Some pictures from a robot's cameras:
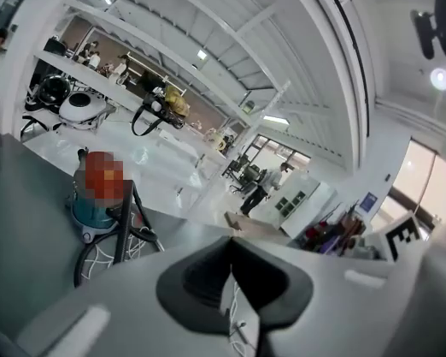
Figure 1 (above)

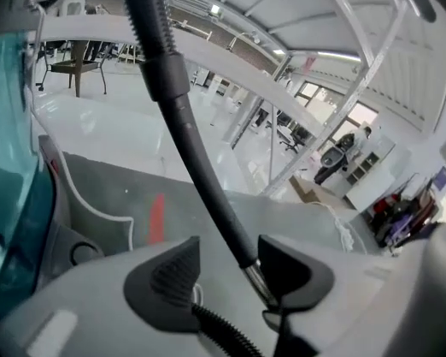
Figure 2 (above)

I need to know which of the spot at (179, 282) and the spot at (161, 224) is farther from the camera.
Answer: spot at (161, 224)
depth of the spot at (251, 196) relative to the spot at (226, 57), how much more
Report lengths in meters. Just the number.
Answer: 0.3
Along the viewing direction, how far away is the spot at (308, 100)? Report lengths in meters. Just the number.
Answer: 3.9
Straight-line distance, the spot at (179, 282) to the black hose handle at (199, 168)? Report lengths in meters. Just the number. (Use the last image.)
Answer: 0.1
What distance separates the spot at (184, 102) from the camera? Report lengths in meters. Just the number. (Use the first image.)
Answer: 0.9
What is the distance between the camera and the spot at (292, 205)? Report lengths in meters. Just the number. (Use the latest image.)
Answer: 0.6
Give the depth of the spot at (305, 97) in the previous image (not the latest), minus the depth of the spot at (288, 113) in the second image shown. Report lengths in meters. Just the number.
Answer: 1.8
